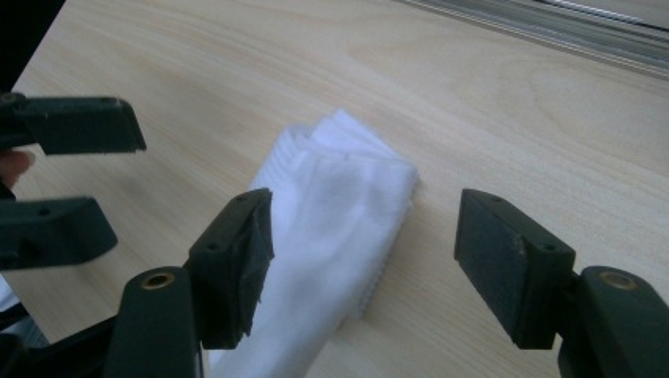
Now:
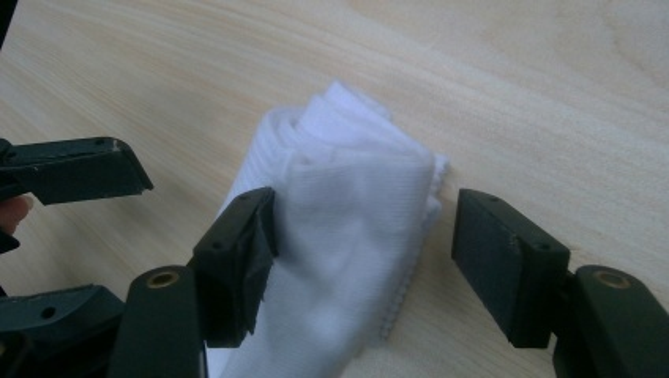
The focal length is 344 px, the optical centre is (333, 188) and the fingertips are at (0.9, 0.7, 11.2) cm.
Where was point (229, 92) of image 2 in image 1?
[246, 111]
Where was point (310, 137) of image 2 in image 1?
[320, 146]
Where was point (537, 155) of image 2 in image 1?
[482, 174]
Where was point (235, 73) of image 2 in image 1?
[253, 97]
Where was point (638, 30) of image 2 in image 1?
[550, 93]
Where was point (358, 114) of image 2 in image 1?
[359, 132]
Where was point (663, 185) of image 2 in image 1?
[564, 198]
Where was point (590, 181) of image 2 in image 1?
[517, 194]
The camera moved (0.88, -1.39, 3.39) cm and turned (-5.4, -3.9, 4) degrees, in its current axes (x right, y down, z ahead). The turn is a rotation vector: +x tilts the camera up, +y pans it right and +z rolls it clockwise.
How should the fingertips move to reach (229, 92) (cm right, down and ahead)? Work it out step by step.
In image 1: (246, 111)
Lens distortion: small
With the camera's turn undone = (246, 111) rotated by (5.4, 3.9, -4) degrees = (262, 83)
Parallax in x = 262 - 229 = 33 px
Pixels from centre = 262 - 333 = -71 px
Depth = (focal length * move right - pixels from centre * move ahead) / parallax = (344 * 0.88 - (-71) * 3.39) / 33 = (302.72 - (-240.69)) / 33 = 543.41 / 33 = 16.5 cm
Right of the camera = (x - centre x) * depth / focal length = (229 - 333) * 16.5 / 344 = -5.0 cm
Down from the camera = (y - centre y) * depth / focal length = (92 - 188) * 16.5 / 344 = -4.6 cm
Offset = (right, down, depth) - fingertips = (-5.0, -4.6, 16.5) - (0.9, 0.7, 11.2) = (-5.9, -5.3, 5.3) cm
Would closing now pinch that exact spot? no
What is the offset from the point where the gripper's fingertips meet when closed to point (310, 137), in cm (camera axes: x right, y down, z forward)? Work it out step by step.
In image 1: (320, 146)
Lens distortion: small
With the camera's turn undone = (320, 146) rotated by (5.4, 3.9, -4) degrees = (339, 113)
Parallax in x = 339 - 310 = 29 px
Pixels from centre = 339 - 333 = 6 px
Depth = (focal length * move right - pixels from centre * move ahead) / parallax = (344 * 0.88 - 6 * 3.39) / 29 = (302.72 - 20.34) / 29 = 282.38 / 29 = 9.7 cm
Right of the camera = (x - centre x) * depth / focal length = (310 - 333) * 9.7 / 344 = -0.6 cm
Down from the camera = (y - centre y) * depth / focal length = (137 - 188) * 9.7 / 344 = -1.4 cm
Offset = (right, down, depth) - fingertips = (-0.6, -1.4, 9.7) - (0.9, 0.7, 11.2) = (-1.5, -2.1, -1.5) cm
Would closing now pinch that exact spot? no
